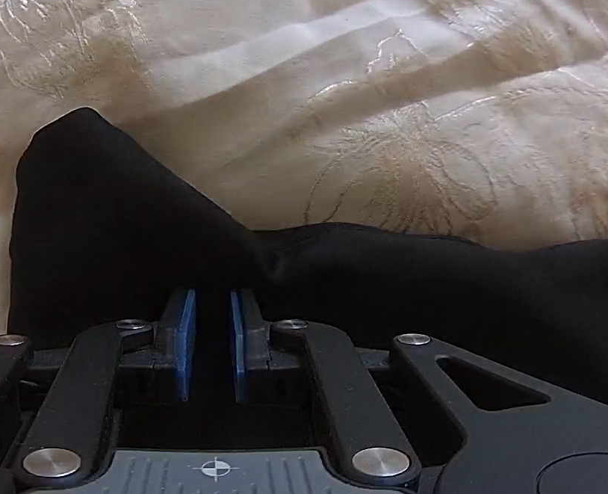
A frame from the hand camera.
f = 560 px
Question: The spot at (x=271, y=300) vs the spot at (x=501, y=199): is the first one farther from the camera? Answer in JSON.
Answer: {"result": false}

Question: how far past the spot at (x=100, y=212) is the spot at (x=300, y=113), depth-wise
Measure in cm. Answer in JSON.
Answer: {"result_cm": 3.6}

Question: what is distance of the spot at (x=603, y=299) to the camera
Measure in cm. Answer in JSON.
Answer: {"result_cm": 16.3}

Question: Give an estimate of the distance between the spot at (x=100, y=212) and the spot at (x=271, y=300). Measure in cm. Answer in JSON.
Answer: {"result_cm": 5.1}

